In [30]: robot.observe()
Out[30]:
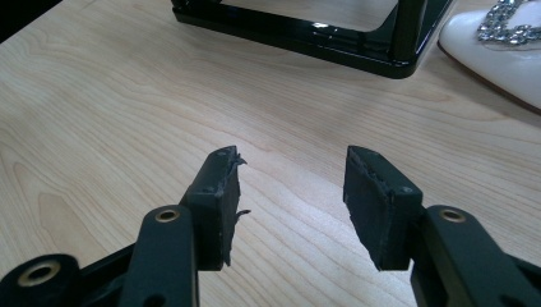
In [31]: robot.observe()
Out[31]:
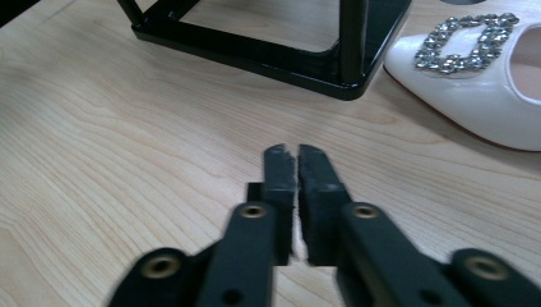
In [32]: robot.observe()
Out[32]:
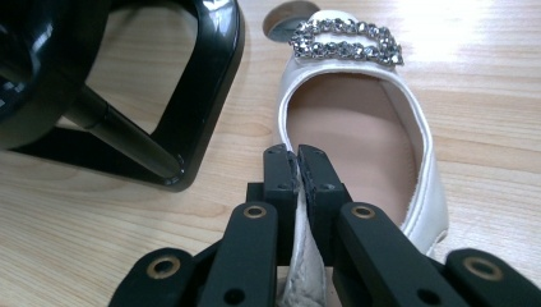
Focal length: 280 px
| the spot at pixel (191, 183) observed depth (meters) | 0.186 |
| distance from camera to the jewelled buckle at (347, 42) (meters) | 0.139 |
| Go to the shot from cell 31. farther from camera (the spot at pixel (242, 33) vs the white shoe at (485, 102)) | spot at pixel (242, 33) |
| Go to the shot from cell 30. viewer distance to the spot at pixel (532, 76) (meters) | 0.153 |
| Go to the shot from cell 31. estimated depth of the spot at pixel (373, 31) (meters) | 0.225 |
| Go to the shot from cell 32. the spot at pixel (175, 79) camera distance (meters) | 0.235 |
